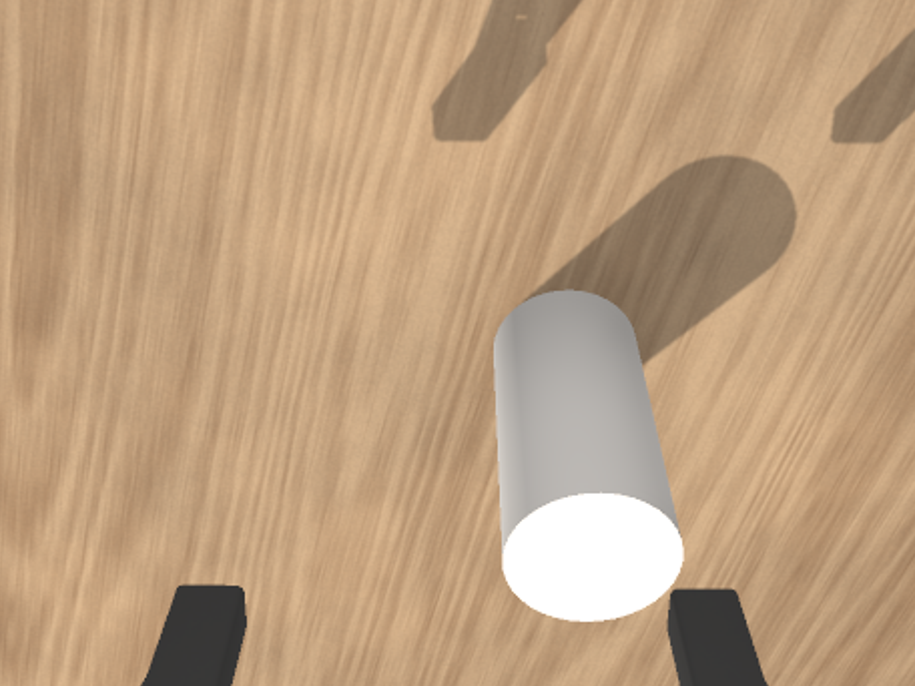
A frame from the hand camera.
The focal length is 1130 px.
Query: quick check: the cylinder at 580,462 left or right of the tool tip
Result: right
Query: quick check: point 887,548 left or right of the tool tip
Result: right
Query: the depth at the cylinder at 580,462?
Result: approximately 18.2 centimeters
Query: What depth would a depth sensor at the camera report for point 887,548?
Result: approximately 26.4 centimeters
